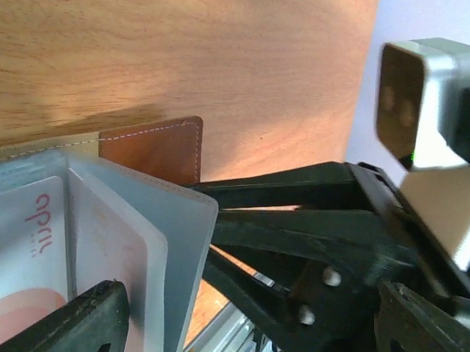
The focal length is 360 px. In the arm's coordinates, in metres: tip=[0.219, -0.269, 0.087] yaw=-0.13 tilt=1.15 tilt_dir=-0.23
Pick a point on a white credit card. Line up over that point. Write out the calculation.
White credit card: at (11, 230)
Where the gripper would land: (189, 277)
Offset right in the picture: about -0.018 m
Offset up in the picture: about 0.014 m
Picture right, in the arm's axes = (cos(yaw), sin(yaw)) = (cos(-0.13), sin(-0.13)) = (0.992, -0.130)
Picture up, in the arm's axes = (-sin(yaw), cos(yaw)) = (0.130, 0.992)
Move = offset right * picture right + offset up * picture up = -0.018 * (0.992, -0.130) + 0.014 * (0.130, 0.992) = (-0.016, 0.016) m
Target = tip + move = (0.219, -0.269) + (-0.016, 0.016) = (0.203, -0.253) m
Length of the move = sqrt((-0.016)^2 + 0.016^2) = 0.023 m
Lined up to begin with (within 0.02 m)? 0.023 >= 0.02, so no
